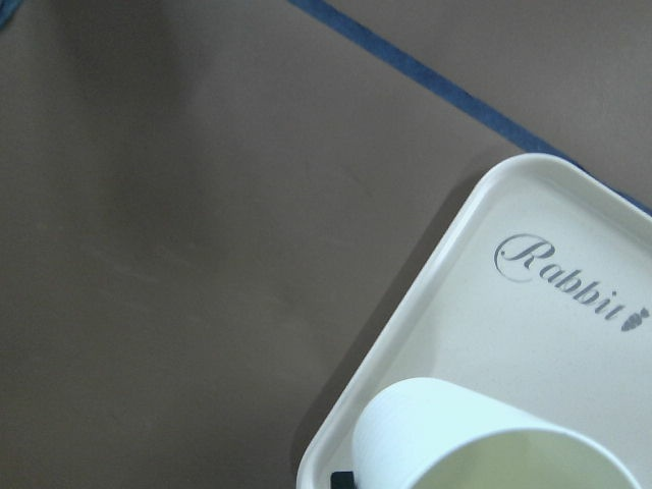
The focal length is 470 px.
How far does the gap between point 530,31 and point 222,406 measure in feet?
0.812

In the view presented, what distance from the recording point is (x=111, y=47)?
233 millimetres

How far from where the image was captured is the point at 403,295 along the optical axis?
242 mm

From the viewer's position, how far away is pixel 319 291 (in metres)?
0.239

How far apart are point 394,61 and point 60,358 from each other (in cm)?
22.2

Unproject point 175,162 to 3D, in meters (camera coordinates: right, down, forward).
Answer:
(-0.075, -0.042, 0.235)

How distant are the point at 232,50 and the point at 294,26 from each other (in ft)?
0.109

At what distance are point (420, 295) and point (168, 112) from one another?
0.508ft

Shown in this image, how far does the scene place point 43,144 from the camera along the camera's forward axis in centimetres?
23.1

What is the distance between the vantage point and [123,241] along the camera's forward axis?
23.4 centimetres

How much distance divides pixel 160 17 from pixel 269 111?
2.77 inches

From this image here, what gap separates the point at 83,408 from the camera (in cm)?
23.3

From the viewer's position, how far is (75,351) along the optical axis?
0.232 metres

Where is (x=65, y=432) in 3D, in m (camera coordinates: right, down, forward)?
(-0.128, 0.091, 0.232)

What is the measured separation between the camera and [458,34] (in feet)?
0.794

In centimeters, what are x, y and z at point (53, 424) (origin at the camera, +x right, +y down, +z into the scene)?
(-13.4, 8.7, 23.2)

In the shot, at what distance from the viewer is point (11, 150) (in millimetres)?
231

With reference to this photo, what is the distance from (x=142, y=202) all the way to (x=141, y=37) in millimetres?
82
